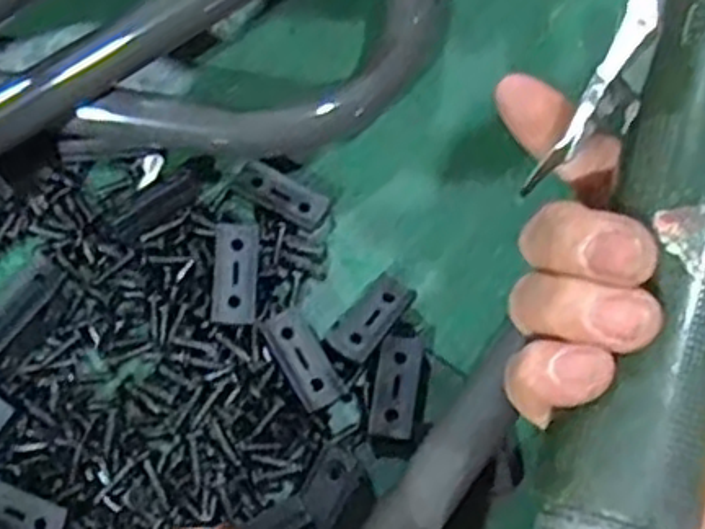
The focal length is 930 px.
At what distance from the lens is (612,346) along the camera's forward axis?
219 mm

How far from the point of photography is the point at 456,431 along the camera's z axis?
0.274 m

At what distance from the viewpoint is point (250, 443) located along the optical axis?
305 millimetres

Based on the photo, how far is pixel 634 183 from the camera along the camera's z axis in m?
0.240

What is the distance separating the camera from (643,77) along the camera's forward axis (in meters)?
0.252

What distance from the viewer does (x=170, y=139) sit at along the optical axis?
1.109ft

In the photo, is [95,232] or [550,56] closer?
[95,232]

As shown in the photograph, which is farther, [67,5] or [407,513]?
[67,5]

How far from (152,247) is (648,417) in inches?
7.04

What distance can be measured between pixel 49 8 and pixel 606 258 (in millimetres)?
258

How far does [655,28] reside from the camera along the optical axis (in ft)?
0.825

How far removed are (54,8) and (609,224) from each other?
25.4 cm

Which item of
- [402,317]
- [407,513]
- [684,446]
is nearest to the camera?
[684,446]

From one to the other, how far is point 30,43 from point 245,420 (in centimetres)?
17.9

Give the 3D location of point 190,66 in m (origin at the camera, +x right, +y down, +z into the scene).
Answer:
(-0.063, -0.077, 0.364)

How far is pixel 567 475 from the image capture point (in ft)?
0.729

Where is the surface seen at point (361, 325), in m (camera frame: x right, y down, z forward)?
(0.003, 0.021, 0.315)

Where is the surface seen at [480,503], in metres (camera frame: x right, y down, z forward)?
(0.041, 0.077, 0.300)

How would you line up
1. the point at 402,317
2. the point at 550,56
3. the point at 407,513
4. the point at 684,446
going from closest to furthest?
the point at 684,446, the point at 407,513, the point at 402,317, the point at 550,56

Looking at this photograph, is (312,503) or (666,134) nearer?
(666,134)

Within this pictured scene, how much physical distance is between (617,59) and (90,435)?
0.652ft

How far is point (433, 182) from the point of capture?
13.87 inches

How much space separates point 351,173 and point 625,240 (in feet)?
0.487
